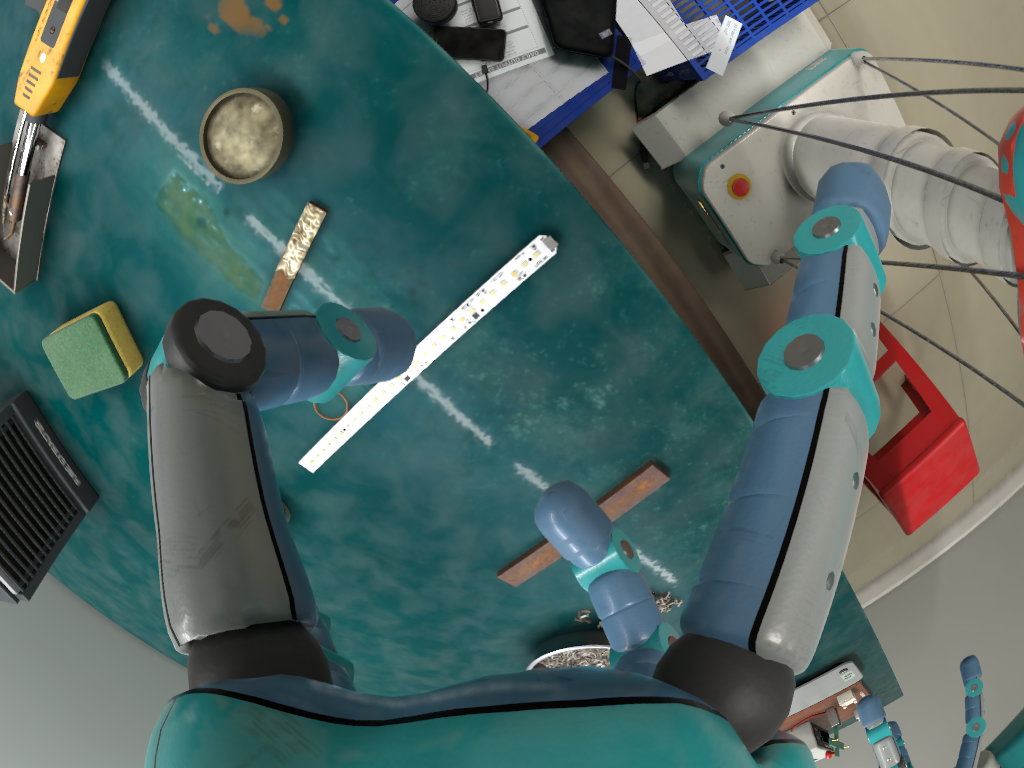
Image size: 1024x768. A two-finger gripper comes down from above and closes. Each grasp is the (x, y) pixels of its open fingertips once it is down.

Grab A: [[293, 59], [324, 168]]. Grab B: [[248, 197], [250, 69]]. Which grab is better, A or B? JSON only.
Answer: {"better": "B", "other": "slips"}

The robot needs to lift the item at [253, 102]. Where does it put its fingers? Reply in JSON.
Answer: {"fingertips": [[245, 73], [259, 194]]}

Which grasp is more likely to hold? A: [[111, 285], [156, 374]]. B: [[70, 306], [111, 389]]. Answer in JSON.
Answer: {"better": "B", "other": "slips"}

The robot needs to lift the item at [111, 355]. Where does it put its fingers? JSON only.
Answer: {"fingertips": [[75, 304], [118, 387]]}

